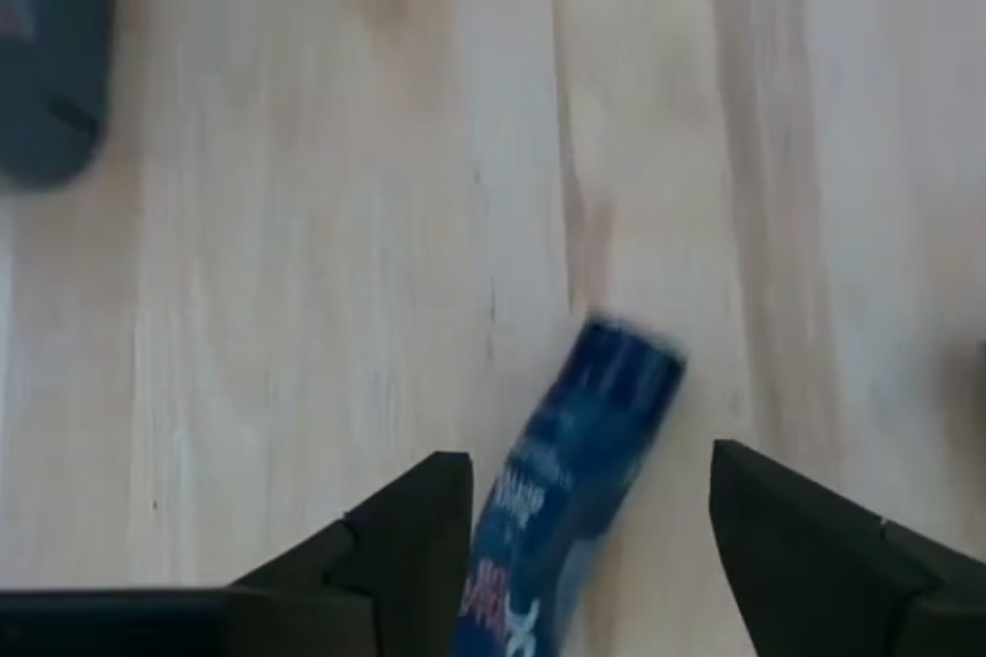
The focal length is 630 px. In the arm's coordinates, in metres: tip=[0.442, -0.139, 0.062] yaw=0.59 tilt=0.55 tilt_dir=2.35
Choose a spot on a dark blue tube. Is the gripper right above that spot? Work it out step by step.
Dark blue tube: pixel (565, 505)
Spot straight below the gripper: (592, 465)
Gap right in the image ~ -0.007 m
Gap up in the image ~ -0.009 m
Image right, in the arm's axes = (cos(yaw), sin(yaw)) = (cos(0.59), sin(0.59)) = (0.831, 0.556)
Image up, in the arm's axes = (-sin(yaw), cos(yaw)) = (-0.556, 0.831)
Move = gap right * image right + gap up * image up = -0.007 * (0.831, 0.556) + (-0.009) * (-0.556, 0.831) = (-0.001, -0.011) m
Goal = tip + move = (0.442, -0.139) + (-0.001, -0.011) = (0.441, -0.150) m
Distance to move = sqrt((-0.001)**2 + (-0.011)**2) = 0.011 m
Lined up (within 0.02 m)? 0.011 < 0.02, so yes
